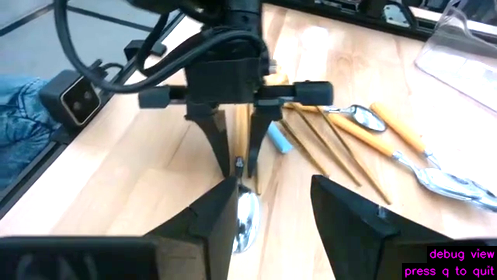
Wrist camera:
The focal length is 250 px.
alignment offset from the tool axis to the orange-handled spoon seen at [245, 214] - Left by 0.016 m and down by 0.096 m
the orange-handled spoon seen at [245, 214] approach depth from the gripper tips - 0.106 m
